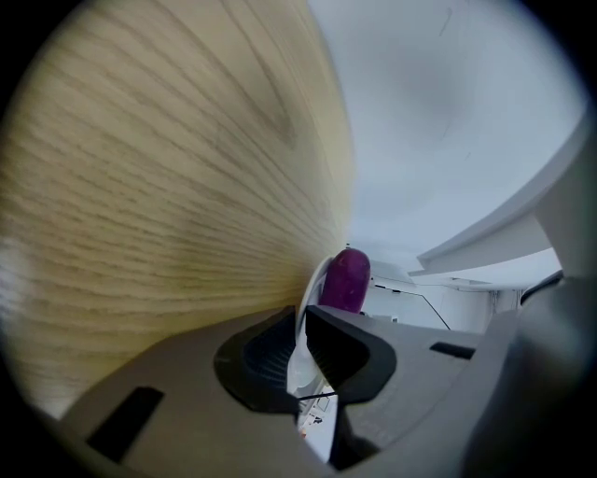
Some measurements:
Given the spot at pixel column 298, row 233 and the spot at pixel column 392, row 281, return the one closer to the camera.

The spot at pixel column 298, row 233

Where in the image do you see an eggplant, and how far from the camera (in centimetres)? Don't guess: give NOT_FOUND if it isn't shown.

column 347, row 277, 14 cm

